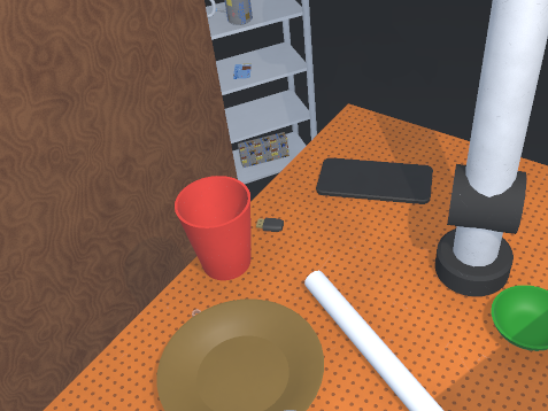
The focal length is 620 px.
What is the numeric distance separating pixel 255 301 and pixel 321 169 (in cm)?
25.0

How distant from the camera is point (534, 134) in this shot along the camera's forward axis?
2.251m

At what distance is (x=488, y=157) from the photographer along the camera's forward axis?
1.897ft

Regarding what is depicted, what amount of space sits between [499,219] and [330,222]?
240 mm

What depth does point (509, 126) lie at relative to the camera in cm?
55.5

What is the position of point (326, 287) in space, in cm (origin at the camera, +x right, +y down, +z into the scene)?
(5.9, 9.1, 68.2)

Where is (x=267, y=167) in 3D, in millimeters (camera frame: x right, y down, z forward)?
(-23, -138, 2247)

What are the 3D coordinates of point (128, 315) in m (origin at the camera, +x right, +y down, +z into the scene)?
(-0.271, 0.205, 1.159)

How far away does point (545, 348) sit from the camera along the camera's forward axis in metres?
0.597

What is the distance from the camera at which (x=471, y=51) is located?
106.52 inches

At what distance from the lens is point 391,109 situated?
8.032ft

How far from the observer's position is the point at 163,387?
2.026 ft

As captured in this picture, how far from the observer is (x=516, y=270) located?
0.704 metres

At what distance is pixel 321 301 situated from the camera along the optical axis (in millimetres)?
680
